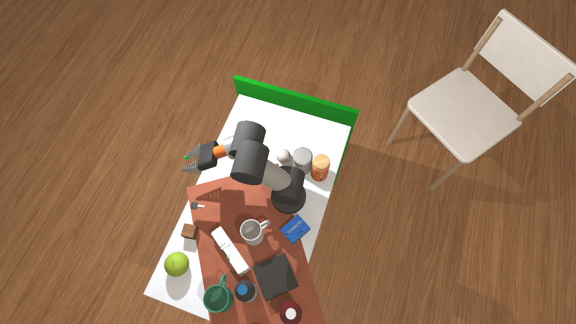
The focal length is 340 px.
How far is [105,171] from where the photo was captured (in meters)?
2.147

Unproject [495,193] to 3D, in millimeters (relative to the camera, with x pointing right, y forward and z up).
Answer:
(1249, 2060, -188)

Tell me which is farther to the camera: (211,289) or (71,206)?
(71,206)

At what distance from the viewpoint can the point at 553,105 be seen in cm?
230.0

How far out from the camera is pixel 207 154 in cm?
114.7

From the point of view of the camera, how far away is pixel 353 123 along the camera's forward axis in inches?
55.33

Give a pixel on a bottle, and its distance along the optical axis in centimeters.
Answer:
(245, 291), 102.6 centimeters

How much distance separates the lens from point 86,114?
2.316 meters

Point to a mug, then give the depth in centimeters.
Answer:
[218, 297], 117.1 centimeters

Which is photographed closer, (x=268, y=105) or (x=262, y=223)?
(x=262, y=223)

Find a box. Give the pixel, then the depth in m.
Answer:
[295, 229], 1.235 m

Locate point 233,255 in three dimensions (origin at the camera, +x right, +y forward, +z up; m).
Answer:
(-0.188, 1.185, -0.324)

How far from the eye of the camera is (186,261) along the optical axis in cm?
117.3

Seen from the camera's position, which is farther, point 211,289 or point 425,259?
point 425,259

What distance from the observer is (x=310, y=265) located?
6.260 feet

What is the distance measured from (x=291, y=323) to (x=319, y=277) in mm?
905

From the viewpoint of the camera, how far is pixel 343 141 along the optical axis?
1.406 metres

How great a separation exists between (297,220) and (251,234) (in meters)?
0.177

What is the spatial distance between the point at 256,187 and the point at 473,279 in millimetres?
1366

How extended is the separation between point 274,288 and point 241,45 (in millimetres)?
1920
